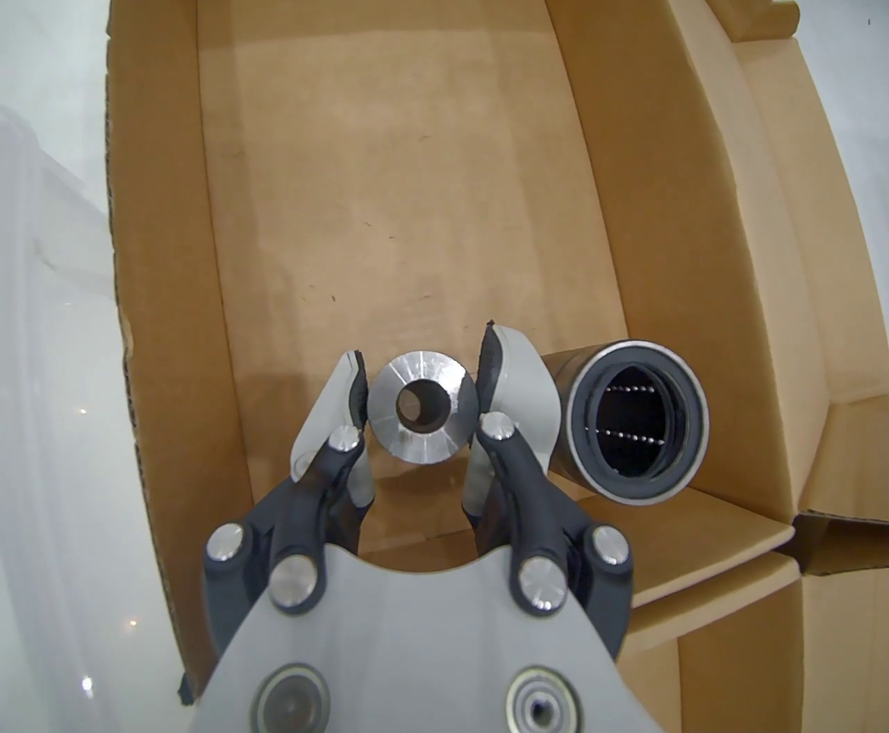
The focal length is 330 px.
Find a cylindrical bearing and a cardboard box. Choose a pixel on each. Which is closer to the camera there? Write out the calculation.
Cylindrical bearing: at (634, 434), depth ≈ 11.5 cm
Cardboard box: at (380, 179), depth ≈ 16.6 cm
Comparison: 11.5 < 16.6
Closer: cylindrical bearing
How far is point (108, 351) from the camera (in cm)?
14.9
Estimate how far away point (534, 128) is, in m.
0.18
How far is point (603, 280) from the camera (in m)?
0.18
